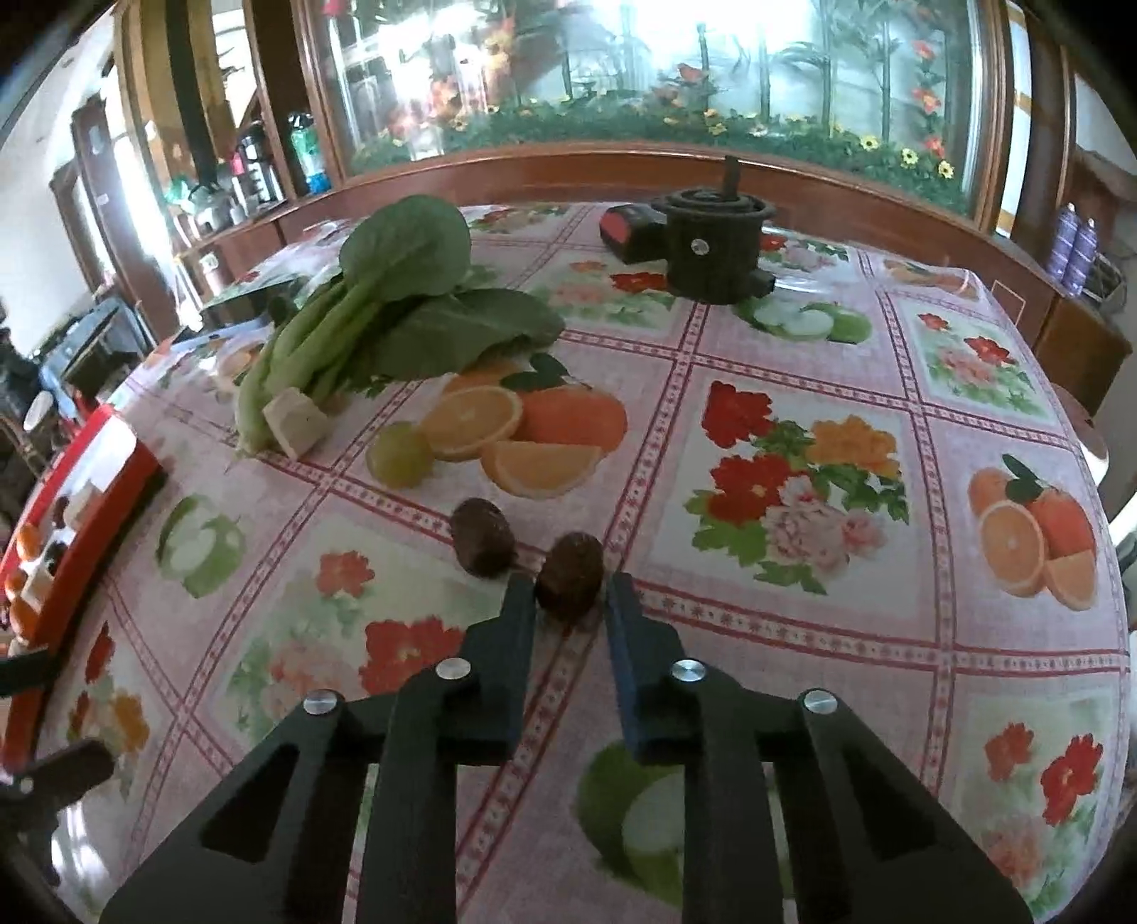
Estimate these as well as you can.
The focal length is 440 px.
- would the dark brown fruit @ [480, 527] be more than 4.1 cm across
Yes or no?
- No.
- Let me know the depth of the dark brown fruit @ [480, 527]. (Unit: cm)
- 13.3 cm.
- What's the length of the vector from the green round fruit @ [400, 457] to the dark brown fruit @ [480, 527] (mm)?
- 49 mm.
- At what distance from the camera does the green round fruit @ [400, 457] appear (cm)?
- 15.7 cm.
